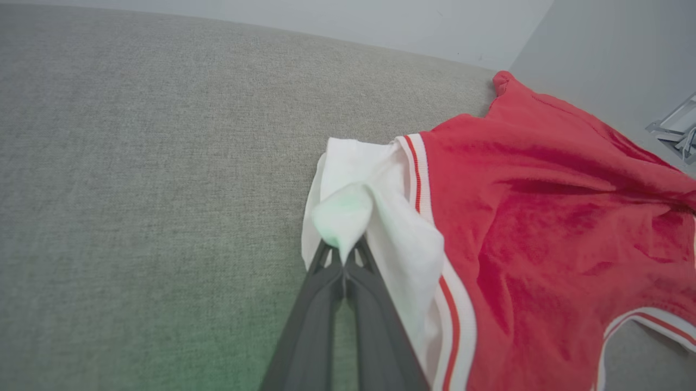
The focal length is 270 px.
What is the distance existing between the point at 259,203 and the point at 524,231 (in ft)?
0.547

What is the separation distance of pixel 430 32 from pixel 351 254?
0.624 metres

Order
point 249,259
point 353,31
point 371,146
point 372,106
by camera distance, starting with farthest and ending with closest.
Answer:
point 353,31 → point 372,106 → point 371,146 → point 249,259

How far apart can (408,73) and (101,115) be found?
0.261 metres

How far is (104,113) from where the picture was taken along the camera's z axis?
167 mm

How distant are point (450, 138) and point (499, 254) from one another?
3.16 inches

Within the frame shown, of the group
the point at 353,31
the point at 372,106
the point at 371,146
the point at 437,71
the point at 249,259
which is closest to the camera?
the point at 249,259

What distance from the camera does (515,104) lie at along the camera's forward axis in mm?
269

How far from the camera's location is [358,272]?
0.073 metres

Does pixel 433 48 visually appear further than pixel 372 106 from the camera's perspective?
Yes

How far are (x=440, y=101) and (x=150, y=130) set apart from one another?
23.5 centimetres

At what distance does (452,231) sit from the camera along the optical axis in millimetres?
149

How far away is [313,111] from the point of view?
0.205 m

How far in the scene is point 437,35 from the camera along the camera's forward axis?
1.878 feet

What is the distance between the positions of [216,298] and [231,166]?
0.075m

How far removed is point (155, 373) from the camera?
100 mm

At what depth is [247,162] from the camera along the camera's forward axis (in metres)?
0.163

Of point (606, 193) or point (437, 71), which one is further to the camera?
point (437, 71)

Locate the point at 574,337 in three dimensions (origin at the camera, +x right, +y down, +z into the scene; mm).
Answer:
(116, 76, 130)

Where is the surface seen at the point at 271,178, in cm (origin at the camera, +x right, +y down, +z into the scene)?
(-4.5, -0.6, 16.0)

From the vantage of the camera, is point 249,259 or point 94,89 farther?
point 94,89

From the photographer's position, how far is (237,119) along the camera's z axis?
18.4 centimetres

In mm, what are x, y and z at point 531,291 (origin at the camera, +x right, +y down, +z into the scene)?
(99, 56, 141)
